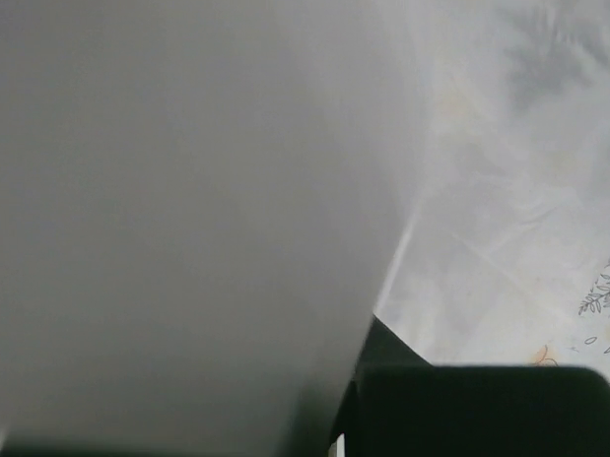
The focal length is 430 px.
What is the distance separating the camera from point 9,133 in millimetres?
216

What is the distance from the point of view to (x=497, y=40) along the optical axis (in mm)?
189

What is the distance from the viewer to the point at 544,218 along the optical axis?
0.636ft

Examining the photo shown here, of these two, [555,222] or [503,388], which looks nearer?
[503,388]

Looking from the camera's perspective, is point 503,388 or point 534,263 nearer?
point 503,388

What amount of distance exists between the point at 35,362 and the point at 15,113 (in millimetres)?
123

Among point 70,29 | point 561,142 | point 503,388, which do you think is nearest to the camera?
point 503,388

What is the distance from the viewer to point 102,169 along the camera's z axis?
0.215m

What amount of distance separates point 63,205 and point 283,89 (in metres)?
0.120

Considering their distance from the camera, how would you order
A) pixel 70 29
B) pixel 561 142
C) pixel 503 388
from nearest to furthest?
pixel 503 388
pixel 561 142
pixel 70 29

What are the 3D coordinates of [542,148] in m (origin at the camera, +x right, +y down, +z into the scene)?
(0.113, -0.038, 0.191)

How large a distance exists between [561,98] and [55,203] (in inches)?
9.75

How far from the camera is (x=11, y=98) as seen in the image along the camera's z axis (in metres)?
0.215

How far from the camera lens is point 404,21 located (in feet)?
0.635

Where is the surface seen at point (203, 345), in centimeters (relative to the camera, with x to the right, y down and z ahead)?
(-5.0, 5.9, 21.8)

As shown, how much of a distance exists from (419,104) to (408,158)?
0.025m

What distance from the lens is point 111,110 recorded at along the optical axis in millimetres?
212

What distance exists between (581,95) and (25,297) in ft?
0.945

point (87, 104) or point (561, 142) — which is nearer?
point (561, 142)

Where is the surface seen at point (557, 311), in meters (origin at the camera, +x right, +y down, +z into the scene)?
(0.126, 0.041, 0.197)

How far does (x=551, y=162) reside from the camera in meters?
0.191

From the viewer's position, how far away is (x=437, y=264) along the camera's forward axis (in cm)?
20.2

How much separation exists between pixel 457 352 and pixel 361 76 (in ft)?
0.470
